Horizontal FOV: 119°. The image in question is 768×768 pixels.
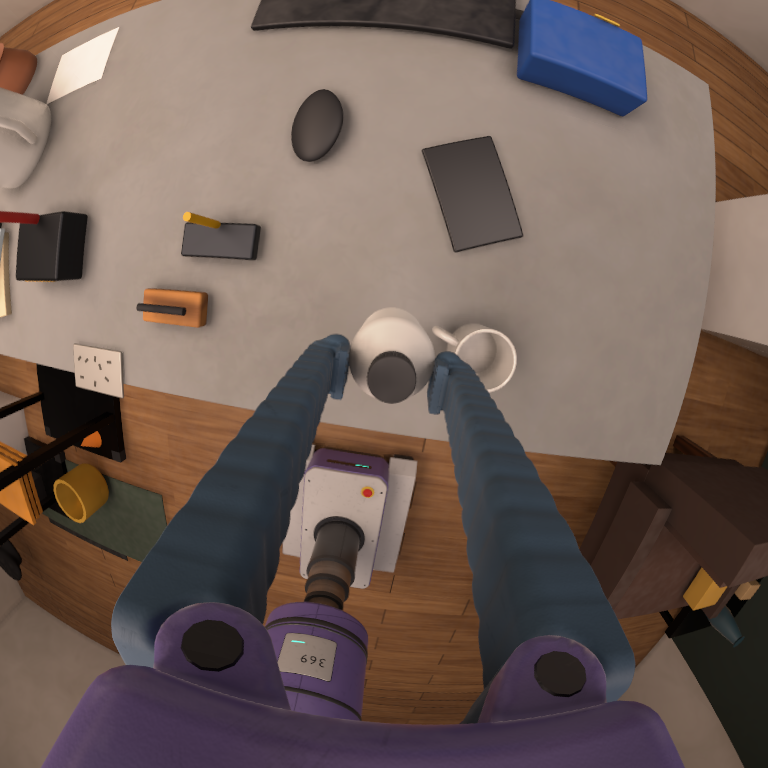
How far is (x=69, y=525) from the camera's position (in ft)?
5.677

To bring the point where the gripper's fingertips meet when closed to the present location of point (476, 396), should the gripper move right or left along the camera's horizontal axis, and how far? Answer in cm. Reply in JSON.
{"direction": "right", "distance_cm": 4.9}

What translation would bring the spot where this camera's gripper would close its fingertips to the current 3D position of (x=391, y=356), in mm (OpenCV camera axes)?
(0, -8, -72)

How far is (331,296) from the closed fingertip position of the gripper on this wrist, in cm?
31.3

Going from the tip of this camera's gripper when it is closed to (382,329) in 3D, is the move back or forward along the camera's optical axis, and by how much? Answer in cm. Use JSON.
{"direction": "back", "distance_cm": 2.7}

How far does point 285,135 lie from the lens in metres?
0.502

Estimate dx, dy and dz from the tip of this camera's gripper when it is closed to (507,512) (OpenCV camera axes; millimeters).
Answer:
(31, 46, -206)

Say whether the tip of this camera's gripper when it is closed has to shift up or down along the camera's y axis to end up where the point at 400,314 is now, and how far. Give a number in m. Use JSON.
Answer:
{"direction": "up", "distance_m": 0.051}

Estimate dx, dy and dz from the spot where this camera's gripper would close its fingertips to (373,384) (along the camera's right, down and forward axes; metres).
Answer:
(-0.011, 0.010, -0.067)

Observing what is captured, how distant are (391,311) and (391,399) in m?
0.127

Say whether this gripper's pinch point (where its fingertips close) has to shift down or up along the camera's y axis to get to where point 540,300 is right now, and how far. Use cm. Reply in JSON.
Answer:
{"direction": "up", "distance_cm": 12.8}

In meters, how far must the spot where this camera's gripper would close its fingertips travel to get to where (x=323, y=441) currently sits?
1.218

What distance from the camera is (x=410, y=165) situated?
0.513 metres

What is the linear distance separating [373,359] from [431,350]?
59mm

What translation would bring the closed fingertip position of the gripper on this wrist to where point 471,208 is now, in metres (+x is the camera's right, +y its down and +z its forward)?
(0.132, -0.264, 0.217)

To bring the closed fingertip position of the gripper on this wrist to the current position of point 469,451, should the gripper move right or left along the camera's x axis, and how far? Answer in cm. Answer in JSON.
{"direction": "right", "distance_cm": 3.1}

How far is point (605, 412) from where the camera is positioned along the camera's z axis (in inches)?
23.88

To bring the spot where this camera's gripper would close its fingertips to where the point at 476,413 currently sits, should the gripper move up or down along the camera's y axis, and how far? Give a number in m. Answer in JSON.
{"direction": "down", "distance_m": 0.024}

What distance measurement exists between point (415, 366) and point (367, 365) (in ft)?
0.115

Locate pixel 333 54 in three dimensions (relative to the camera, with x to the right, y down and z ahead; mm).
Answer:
(-88, -571, 456)
